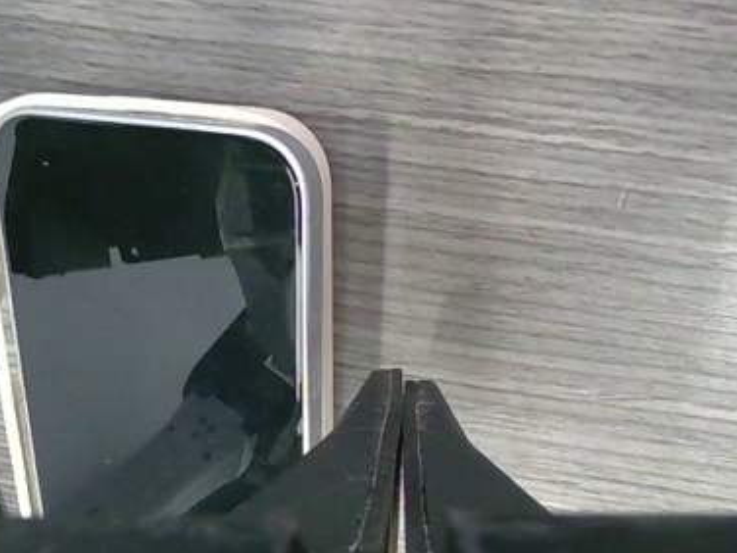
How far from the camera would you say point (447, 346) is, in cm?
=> 16.4cm.
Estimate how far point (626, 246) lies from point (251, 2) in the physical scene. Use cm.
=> 8.7cm.
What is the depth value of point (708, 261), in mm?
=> 146mm.
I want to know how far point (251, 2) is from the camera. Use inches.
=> 6.0in.
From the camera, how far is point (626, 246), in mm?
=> 149mm.
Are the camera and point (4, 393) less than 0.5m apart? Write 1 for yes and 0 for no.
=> 1
